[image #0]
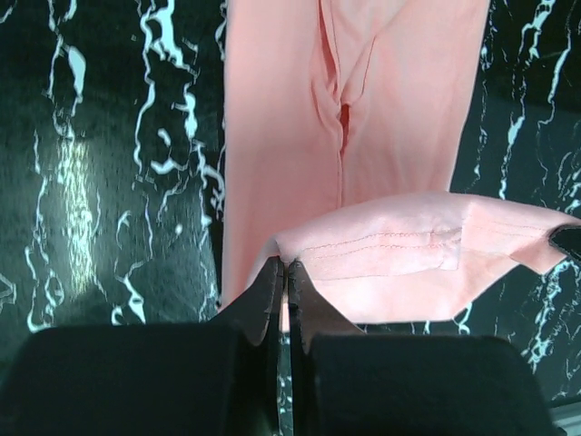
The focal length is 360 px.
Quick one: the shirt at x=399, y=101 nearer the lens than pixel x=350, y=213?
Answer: no
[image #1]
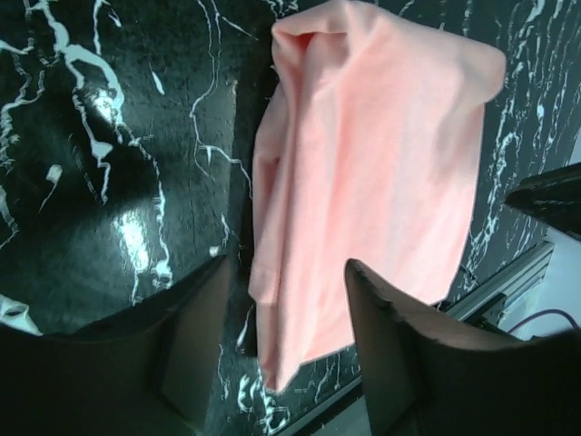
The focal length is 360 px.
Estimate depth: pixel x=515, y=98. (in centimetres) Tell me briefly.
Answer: Around 38.2 cm.
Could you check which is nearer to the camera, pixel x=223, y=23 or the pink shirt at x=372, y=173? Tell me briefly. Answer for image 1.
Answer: Pixel x=223, y=23 sits closer.
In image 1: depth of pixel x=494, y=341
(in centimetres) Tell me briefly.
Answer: Roughly 6.3 cm.
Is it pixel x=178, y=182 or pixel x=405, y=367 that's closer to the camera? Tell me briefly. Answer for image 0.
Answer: Pixel x=405, y=367 is closer.
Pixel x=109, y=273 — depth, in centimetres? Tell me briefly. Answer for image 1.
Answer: The camera is 17.6 cm from pixel x=109, y=273.
